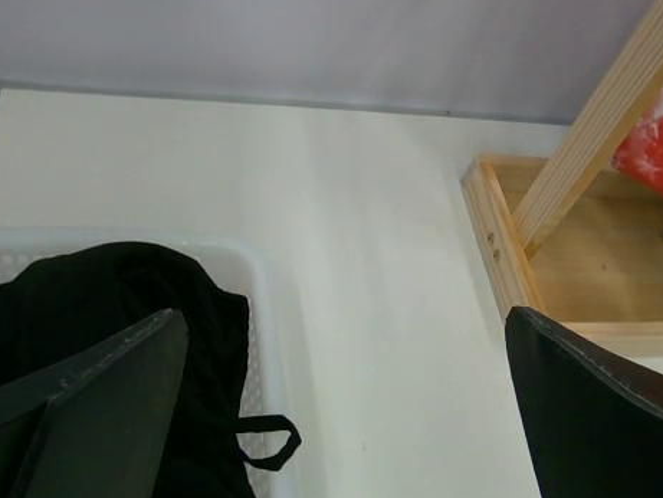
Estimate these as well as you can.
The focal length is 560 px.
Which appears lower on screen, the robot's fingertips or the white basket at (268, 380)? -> The white basket at (268, 380) is lower in the photo.
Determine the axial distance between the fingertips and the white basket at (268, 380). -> 9.5 cm.
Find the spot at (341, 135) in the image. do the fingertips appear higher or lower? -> In the image, the fingertips appear lower than the spot at (341, 135).
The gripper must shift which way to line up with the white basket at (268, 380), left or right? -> That's left.
